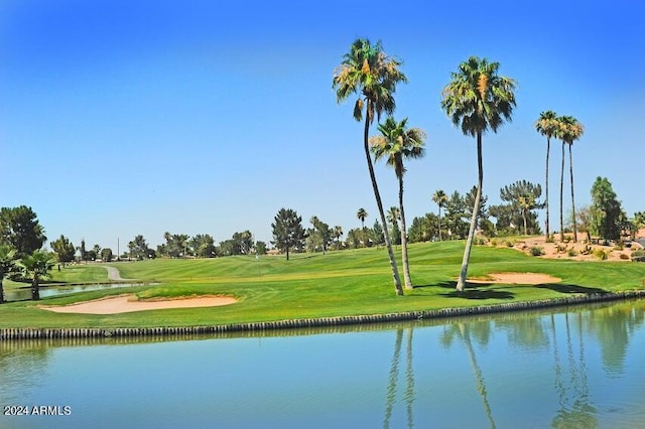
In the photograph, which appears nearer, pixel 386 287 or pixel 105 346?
pixel 105 346

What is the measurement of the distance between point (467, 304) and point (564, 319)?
635 centimetres

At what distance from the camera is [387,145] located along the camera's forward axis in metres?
45.3

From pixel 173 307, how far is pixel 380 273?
2023 centimetres

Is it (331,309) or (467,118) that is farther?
(467,118)

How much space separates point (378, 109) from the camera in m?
43.6

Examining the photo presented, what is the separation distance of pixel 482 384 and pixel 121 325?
72.4 ft

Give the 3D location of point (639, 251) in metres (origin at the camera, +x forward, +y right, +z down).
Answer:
(71.00, 36.54, 4.24)

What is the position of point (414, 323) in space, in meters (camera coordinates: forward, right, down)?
(34.28, 5.13, 6.09)

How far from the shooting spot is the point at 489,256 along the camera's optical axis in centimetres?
7388

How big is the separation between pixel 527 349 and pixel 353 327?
1096 cm

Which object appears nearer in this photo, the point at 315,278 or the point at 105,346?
the point at 105,346

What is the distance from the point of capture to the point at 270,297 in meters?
44.1

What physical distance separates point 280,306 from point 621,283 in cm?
2912

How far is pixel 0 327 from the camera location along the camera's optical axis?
34.3 meters

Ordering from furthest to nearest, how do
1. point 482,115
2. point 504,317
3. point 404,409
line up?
point 482,115 → point 504,317 → point 404,409

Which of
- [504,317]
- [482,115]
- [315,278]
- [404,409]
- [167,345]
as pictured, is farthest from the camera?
[315,278]

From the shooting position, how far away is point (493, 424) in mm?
14750

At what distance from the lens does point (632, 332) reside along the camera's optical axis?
2878cm

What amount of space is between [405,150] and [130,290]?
26.2m

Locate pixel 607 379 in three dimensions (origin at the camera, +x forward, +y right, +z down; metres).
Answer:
(19.08, 8.82, 5.10)

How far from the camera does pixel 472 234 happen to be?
46406 mm

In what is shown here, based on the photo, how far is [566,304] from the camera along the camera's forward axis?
1649 inches
